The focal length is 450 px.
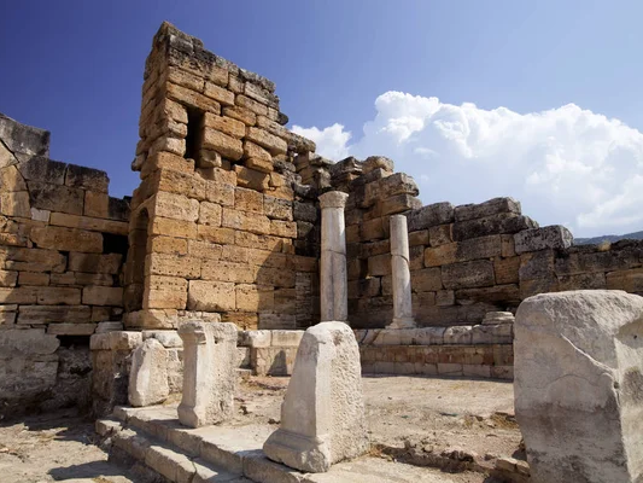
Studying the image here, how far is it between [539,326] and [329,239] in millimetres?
7108

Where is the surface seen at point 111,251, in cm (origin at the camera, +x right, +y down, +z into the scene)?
(-383, 19, 812)

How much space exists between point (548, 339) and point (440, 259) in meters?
7.07

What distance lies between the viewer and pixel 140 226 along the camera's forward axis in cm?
804

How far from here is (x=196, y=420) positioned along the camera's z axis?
4.09 metres

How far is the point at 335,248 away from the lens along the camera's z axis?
934 cm

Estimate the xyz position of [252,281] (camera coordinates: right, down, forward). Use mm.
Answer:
(-1332, 781, 8687)

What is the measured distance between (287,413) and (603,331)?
1.91 meters

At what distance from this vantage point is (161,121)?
806 cm

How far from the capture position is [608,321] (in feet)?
7.22

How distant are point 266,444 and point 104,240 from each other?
6.27 metres

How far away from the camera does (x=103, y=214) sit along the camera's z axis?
8003mm

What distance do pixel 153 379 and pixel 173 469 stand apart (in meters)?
2.07

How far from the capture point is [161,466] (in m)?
3.77

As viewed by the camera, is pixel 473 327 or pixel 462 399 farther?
pixel 473 327

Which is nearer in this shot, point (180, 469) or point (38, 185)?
point (180, 469)

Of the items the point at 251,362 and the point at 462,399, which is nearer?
the point at 462,399

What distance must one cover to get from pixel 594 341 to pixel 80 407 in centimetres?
706

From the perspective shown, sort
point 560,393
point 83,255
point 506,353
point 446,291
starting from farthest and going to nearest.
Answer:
1. point 446,291
2. point 83,255
3. point 506,353
4. point 560,393

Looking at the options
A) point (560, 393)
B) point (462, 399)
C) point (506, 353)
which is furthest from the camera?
point (506, 353)

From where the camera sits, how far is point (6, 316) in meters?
6.64

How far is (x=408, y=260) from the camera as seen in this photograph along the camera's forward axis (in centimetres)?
911

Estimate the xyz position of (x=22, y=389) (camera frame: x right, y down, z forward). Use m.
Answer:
(-4.42, 2.18, 6.55)
